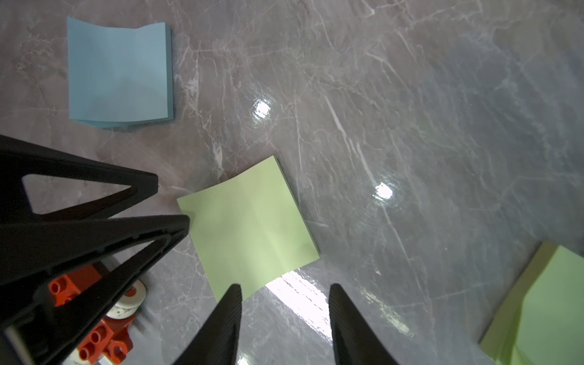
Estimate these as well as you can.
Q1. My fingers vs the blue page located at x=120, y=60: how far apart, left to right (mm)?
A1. 143 to the left

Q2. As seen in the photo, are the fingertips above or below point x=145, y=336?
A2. Above.

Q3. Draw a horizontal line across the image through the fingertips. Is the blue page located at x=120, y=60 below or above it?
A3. Above.

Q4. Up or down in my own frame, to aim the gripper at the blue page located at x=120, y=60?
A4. up

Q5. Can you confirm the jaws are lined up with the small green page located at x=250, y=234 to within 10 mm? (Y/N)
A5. N.

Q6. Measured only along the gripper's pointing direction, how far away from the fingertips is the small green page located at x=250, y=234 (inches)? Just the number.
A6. 2.1

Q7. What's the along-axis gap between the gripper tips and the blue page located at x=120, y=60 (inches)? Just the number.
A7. 5.3

